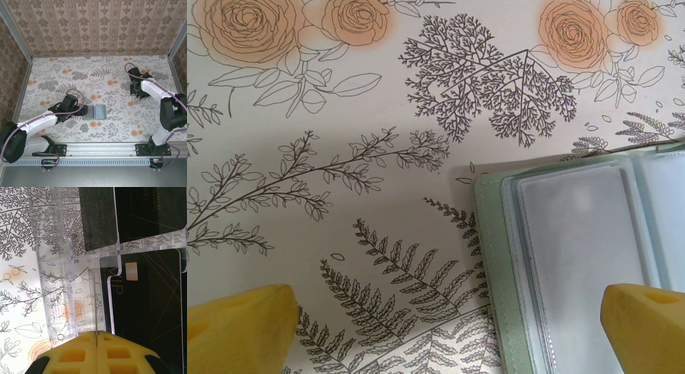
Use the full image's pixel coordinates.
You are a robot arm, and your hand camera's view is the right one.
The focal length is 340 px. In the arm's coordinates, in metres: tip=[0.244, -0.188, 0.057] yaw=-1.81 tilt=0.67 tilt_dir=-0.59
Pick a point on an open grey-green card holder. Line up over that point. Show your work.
Open grey-green card holder: at (565, 260)
Spot straight below the gripper: (432, 278)
Offset right in the image ≈ 0.054 m
Offset up in the image ≈ 0.006 m
Image right, in the arm's axes = (cos(yaw), sin(yaw)) = (cos(-1.81), sin(-1.81)) = (-0.237, -0.972)
Image up, in the arm's axes = (-sin(yaw), cos(yaw)) = (0.972, -0.237)
Move = offset right × image right + offset up × image up = 0.054 × (-0.237, -0.972) + 0.006 × (0.972, -0.237) = (-0.007, -0.054) m
New position = tip + move = (0.244, -0.188) + (-0.007, -0.054) = (0.237, -0.242) m
Length of the move = √((-0.007)² + (-0.054)²) = 0.054 m
Already lined up (within 0.02 m)? 0.054 ≥ 0.02, so no
